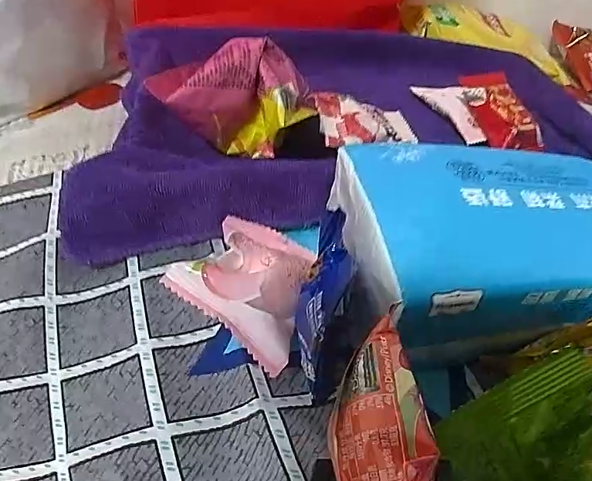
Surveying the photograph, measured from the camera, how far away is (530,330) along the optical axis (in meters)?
0.173

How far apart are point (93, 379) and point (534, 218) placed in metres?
0.187

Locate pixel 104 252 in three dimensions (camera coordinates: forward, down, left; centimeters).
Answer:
(21.4, 0.2, 9.1)

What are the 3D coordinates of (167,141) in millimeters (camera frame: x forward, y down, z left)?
(240, -54, 67)

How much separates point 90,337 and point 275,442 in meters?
0.094

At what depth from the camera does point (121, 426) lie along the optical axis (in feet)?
0.522

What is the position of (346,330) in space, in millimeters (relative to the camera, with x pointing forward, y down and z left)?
(154, 30, -17)

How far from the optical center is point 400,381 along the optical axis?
0.354 feet

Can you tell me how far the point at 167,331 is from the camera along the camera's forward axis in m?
0.191

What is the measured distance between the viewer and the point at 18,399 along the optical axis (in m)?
0.164

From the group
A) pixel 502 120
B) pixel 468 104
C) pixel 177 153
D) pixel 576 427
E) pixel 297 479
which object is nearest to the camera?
pixel 576 427

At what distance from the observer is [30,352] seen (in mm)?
180

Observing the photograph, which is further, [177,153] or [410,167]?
[177,153]

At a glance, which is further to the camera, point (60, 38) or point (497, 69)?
point (497, 69)

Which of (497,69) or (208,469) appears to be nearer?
(208,469)

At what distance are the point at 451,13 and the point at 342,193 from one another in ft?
1.130

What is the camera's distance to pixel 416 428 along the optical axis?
0.326 feet

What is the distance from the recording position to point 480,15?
45.7 centimetres

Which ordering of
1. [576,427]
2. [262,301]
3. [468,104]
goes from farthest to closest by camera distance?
[468,104] → [262,301] → [576,427]

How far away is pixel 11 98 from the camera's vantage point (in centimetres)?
31.5

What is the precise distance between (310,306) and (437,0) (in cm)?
46.1

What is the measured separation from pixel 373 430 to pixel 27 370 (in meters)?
0.152

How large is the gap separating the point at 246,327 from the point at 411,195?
0.076m
